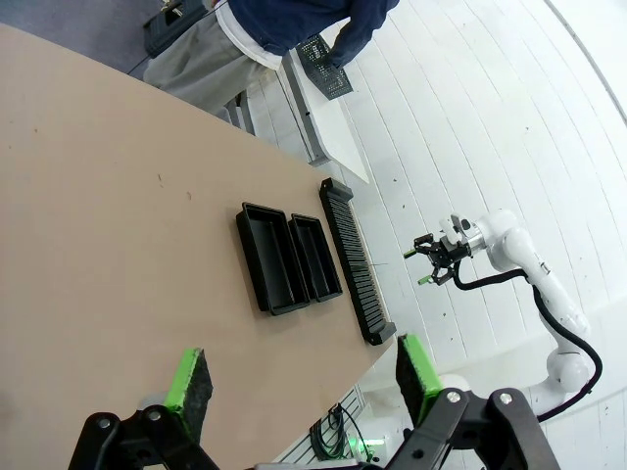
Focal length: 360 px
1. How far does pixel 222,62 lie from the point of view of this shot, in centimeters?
Roughly 112.6 cm.
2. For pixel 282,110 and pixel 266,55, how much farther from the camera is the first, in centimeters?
Roughly 141.3 cm.
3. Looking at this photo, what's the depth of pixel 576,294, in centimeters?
Roughly 152.7 cm.
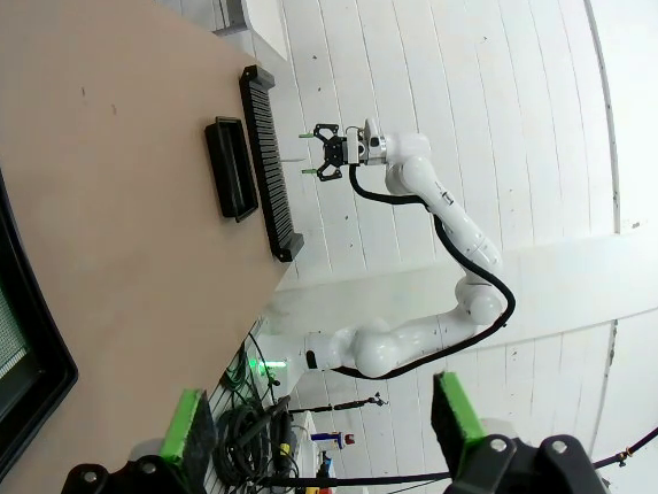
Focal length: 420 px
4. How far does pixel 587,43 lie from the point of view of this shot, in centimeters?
Roughly 172.6 cm.
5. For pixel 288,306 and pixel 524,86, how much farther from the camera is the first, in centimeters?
Roughly 42.9 cm.
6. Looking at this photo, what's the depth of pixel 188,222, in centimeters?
Roughly 58.6 cm.
